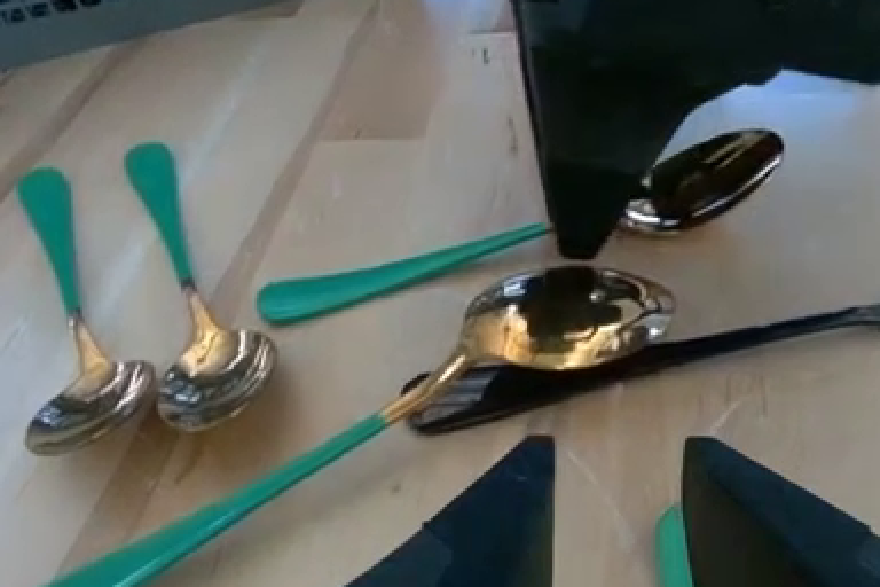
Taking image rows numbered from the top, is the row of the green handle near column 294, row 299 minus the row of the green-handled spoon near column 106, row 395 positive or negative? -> Negative.
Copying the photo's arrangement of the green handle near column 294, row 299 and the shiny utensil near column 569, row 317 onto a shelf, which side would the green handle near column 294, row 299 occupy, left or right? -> Left.
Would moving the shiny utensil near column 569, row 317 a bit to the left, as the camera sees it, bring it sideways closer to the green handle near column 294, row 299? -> Yes.
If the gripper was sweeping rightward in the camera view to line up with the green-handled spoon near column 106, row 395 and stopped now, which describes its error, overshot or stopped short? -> Overshot.
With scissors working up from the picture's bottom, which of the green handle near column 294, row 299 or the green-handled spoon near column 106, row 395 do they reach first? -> The green-handled spoon.
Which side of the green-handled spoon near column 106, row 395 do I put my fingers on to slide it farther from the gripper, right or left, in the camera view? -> Right.
